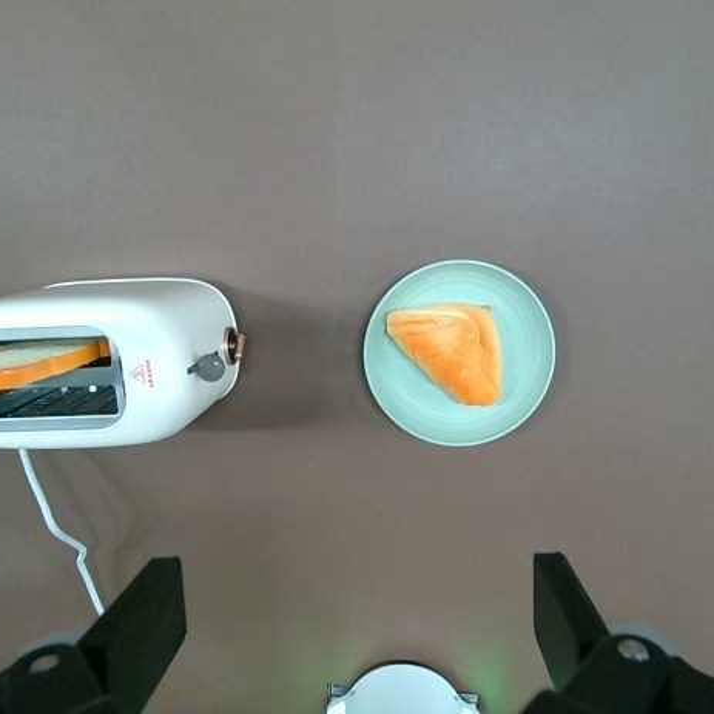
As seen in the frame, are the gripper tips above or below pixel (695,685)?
Above.
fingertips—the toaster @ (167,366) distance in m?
Roughly 0.380 m.
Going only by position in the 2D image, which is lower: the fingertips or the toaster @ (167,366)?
The fingertips.
